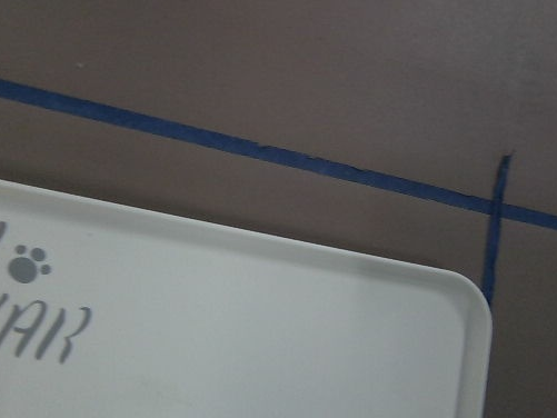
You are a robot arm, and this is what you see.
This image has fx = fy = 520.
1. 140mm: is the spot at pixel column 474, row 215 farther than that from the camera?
Yes
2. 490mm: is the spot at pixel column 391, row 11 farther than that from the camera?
No
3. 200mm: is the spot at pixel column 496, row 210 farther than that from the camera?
Yes
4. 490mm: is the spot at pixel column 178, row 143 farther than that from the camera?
No
